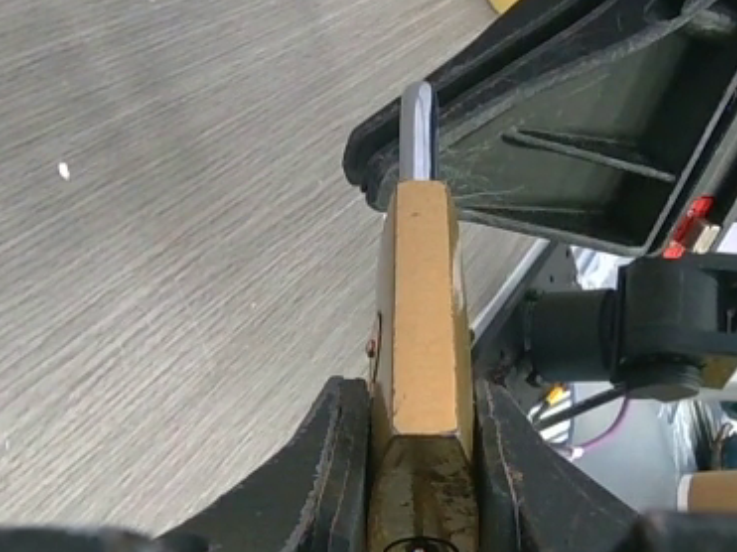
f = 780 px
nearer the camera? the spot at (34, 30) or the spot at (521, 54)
The spot at (521, 54), I think.

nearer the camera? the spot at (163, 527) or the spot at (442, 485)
The spot at (442, 485), I think.

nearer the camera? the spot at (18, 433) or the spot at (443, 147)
The spot at (443, 147), I think.

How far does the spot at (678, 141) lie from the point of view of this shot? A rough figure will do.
191 mm or so.

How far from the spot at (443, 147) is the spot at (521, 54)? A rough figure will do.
About 29 mm apart.

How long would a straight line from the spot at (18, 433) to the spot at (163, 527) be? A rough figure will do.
approx 67 mm

